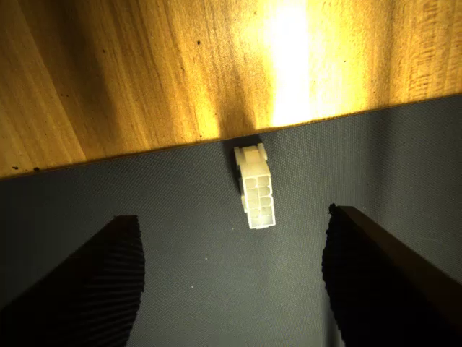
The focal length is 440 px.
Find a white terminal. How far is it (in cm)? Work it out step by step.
Location: (250, 158)
Endpoints: (249, 146), (262, 227)
Size in the image = sqrt((262 - 249)^2 + (227 - 146)^2) = 82 px
Physical size: about 3.5 cm
Depth = focal length * physical size / size in the image = 440 * 3.5 / 82 = 18.8 cm
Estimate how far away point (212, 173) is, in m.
0.198
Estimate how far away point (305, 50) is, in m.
0.171
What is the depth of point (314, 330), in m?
0.249
